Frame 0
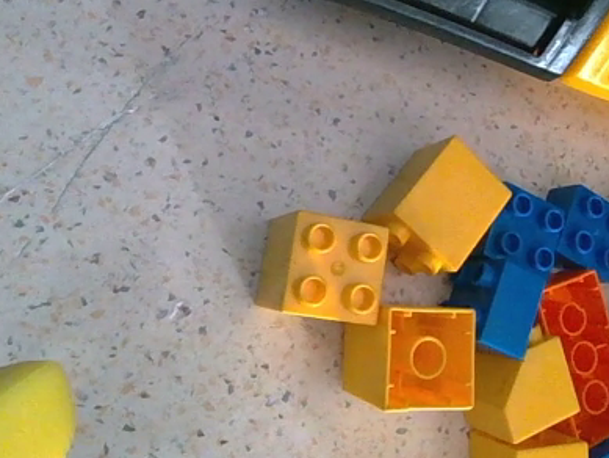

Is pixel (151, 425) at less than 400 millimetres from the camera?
Yes
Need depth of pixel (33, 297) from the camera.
204 millimetres
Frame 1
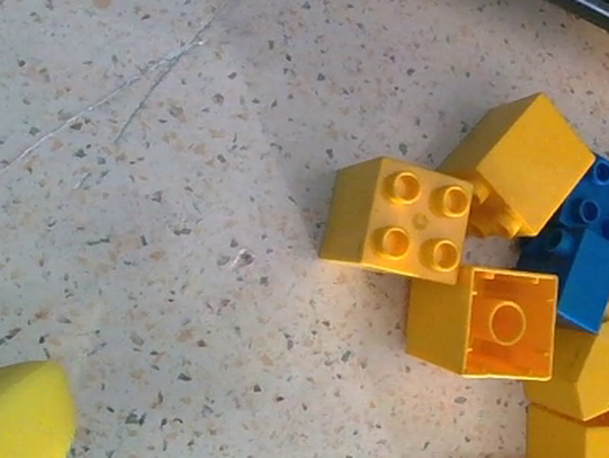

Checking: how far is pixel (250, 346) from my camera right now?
201 millimetres
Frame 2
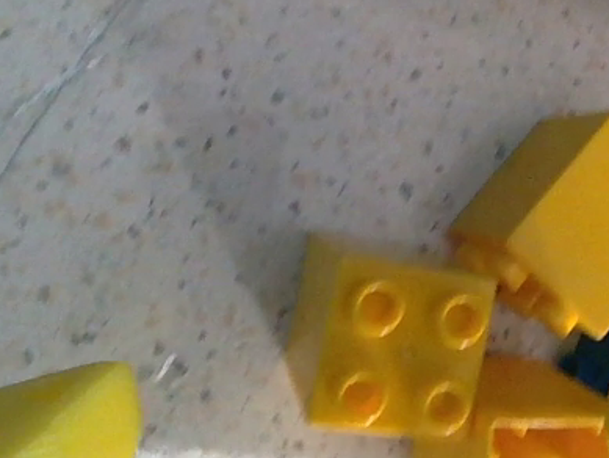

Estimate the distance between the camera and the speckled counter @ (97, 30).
136 millimetres
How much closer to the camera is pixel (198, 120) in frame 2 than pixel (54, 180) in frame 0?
66 millimetres
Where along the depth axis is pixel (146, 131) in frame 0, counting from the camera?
216 millimetres
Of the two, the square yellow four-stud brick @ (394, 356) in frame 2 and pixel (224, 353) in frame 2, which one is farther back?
Pixel (224, 353) in frame 2
